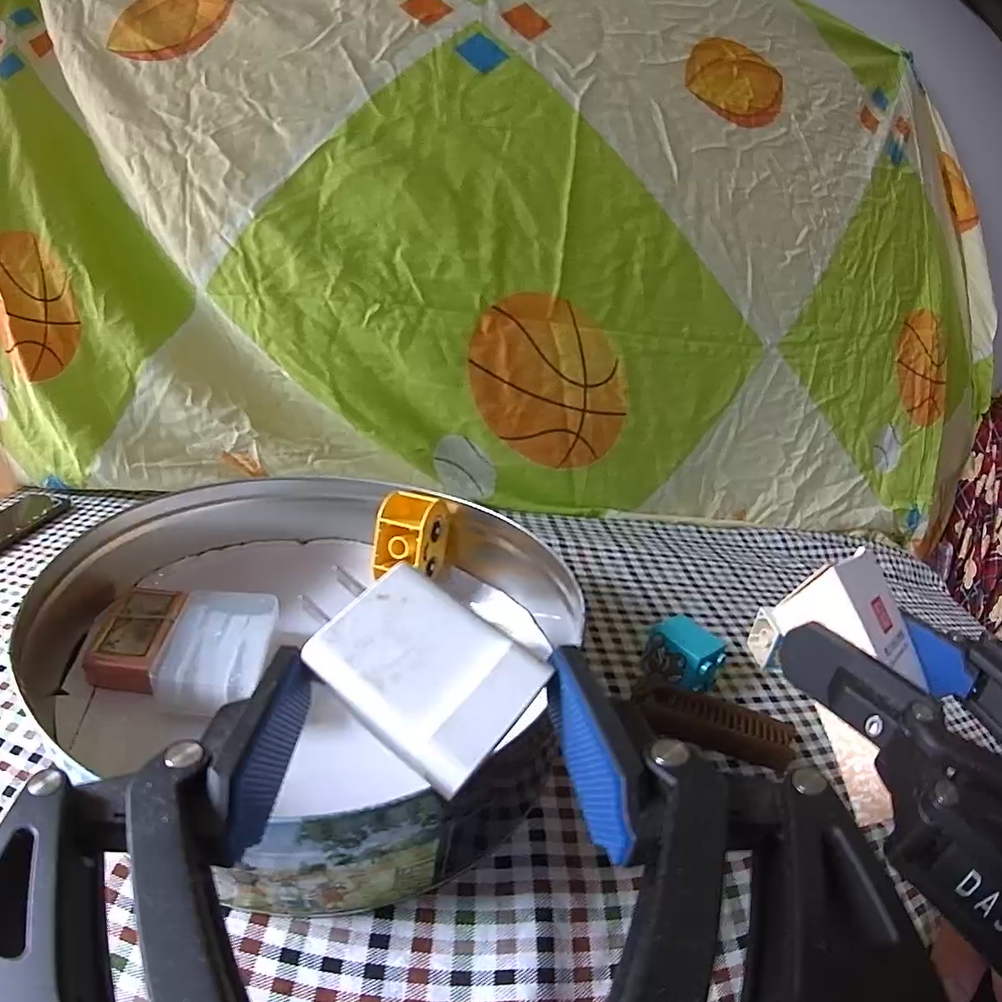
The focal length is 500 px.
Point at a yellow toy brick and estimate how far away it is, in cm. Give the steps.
Position in the image: (412, 535)
Edge pixels: (373, 533), (452, 542)
Size in pixels = √((452 − 373)² + (542 − 533)²) = 80 px
Real size ≈ 5.3 cm
Distance from the camera = focal length × real size ÷ size in pixels = 500 × 5.3 ÷ 80 = 33.1 cm
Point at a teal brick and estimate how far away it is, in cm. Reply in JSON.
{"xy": [682, 654], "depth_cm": 24.6}
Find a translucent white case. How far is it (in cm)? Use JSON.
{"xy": [215, 650], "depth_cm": 22.0}
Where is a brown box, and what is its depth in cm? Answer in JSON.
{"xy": [134, 639], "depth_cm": 22.2}
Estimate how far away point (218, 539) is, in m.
0.327
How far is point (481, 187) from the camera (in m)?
0.340
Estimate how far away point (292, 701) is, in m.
0.103
